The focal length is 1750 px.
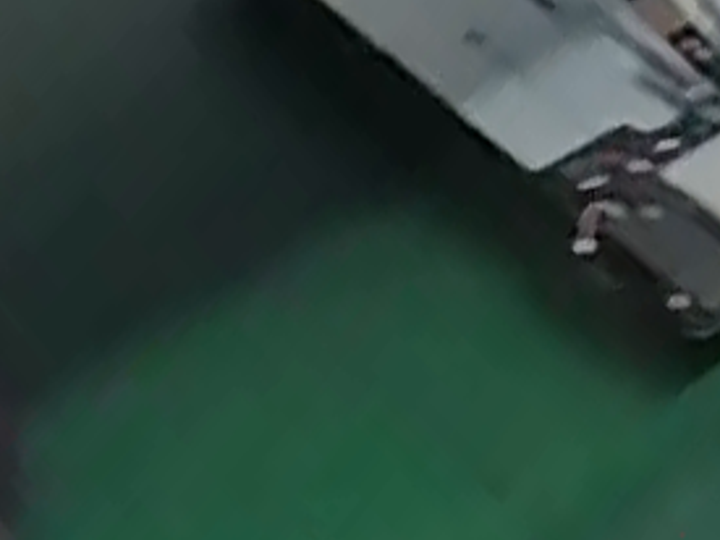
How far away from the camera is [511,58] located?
50.0cm

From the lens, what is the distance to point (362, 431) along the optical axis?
438 mm

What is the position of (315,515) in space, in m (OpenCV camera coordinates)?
(-0.010, 0.058, 0.419)

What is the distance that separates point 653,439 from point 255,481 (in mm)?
98

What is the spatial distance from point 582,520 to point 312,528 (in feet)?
0.219

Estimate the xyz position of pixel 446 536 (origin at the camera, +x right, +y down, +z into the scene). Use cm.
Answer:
(2.1, 6.3, 41.8)

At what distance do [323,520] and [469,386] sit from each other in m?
0.051

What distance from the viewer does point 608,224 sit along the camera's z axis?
0.448 m

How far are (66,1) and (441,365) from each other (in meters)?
0.167

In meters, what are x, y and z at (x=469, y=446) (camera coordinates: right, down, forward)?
(0.027, 0.044, 0.432)

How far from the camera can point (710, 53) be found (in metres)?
0.494

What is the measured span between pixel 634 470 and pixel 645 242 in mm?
58

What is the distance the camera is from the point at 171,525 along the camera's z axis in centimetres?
41.9

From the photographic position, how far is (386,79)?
495mm

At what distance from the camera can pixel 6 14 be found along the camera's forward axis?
1.690 ft

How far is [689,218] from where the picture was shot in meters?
0.446

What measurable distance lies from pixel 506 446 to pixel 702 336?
2.20 inches

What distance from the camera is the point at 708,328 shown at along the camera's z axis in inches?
16.87
